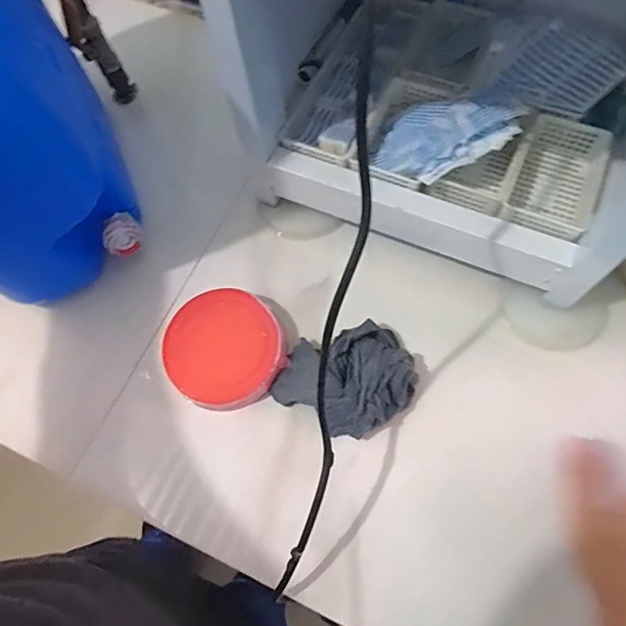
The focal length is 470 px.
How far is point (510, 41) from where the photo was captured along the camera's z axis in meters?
0.493

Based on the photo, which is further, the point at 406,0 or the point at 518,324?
the point at 406,0

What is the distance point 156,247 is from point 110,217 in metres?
0.059

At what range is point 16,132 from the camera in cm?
38.4

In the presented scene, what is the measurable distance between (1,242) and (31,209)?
4.3cm

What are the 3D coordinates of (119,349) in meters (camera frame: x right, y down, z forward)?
(-0.210, 0.040, 0.520)

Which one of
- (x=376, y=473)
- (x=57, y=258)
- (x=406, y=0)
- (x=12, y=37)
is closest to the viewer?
(x=12, y=37)

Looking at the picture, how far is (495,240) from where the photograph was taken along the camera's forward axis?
0.422m

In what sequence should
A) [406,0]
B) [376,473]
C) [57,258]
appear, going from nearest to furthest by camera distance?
[376,473] < [57,258] < [406,0]

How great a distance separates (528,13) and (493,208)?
241 mm

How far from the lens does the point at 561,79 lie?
1.543 feet

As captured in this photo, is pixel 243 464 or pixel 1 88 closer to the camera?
pixel 1 88

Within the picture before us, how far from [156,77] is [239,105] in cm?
30.6

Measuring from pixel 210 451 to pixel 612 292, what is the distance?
1.478 ft

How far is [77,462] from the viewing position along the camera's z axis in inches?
18.53

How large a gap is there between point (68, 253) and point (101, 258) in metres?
0.035

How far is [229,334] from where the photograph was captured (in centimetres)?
47.9

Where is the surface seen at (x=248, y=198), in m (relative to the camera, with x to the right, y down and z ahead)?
(-0.075, -0.133, 0.550)

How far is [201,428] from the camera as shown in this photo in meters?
0.470

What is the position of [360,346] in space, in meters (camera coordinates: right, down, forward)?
(0.046, 0.032, 0.453)

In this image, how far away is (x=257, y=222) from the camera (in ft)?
1.793

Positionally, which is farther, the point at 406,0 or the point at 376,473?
the point at 406,0

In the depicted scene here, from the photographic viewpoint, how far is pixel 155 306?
0.528m
